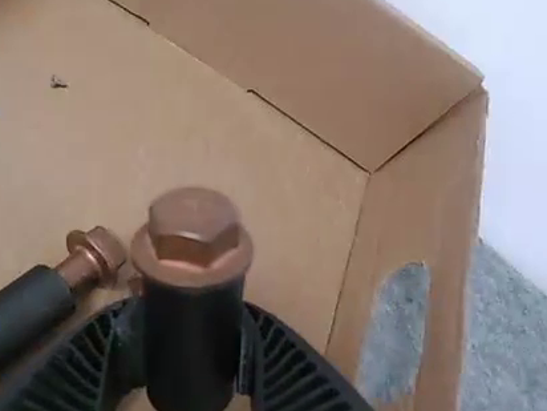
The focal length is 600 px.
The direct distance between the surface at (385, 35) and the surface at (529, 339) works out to 15.2 cm.
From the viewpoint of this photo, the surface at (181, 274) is 10.4 cm away.
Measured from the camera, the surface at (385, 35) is 21.9 cm away.
